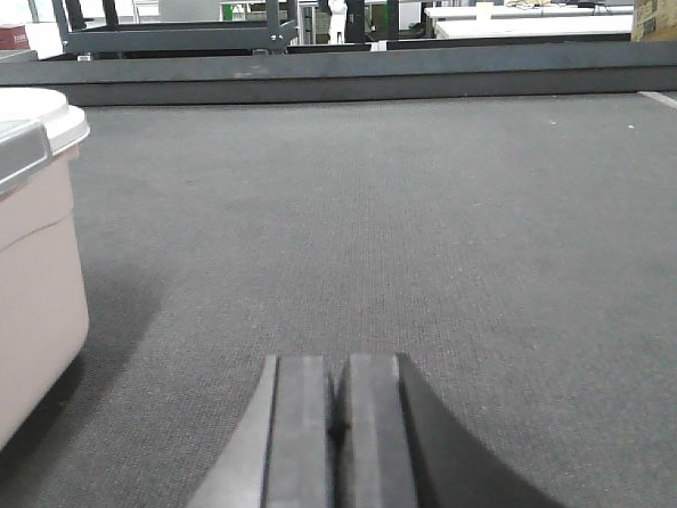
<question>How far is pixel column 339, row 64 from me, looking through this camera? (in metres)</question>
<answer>around 0.936m</answer>
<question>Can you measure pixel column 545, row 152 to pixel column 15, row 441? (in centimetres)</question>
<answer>around 59.4cm</answer>
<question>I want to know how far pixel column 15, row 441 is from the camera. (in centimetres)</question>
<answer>around 27.2cm</answer>
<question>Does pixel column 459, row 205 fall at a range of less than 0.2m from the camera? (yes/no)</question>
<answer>no</answer>
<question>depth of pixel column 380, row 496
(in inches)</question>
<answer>around 3.1in</answer>
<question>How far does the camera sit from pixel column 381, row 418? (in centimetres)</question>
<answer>around 9.5cm</answer>
